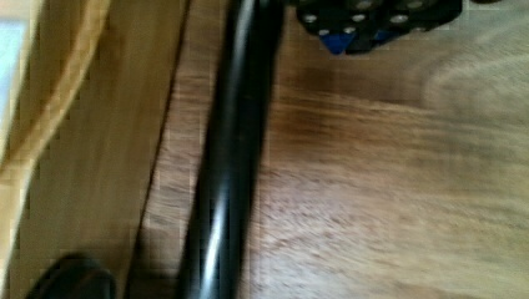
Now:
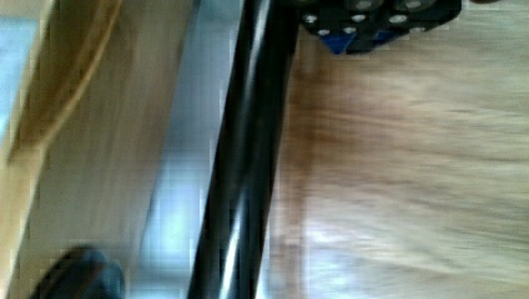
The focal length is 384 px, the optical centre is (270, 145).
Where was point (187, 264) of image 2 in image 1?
out of view
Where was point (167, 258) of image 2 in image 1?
out of view
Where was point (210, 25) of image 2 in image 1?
out of view
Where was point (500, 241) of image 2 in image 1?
hidden
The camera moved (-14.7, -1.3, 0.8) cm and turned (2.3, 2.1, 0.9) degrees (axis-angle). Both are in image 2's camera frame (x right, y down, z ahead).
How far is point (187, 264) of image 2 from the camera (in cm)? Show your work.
Same point in image 1: out of view, so can't triangulate
Depth ~ 19.0 cm
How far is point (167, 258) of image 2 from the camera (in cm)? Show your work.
Same point in image 1: out of view, so can't triangulate
Depth ~ 19.0 cm
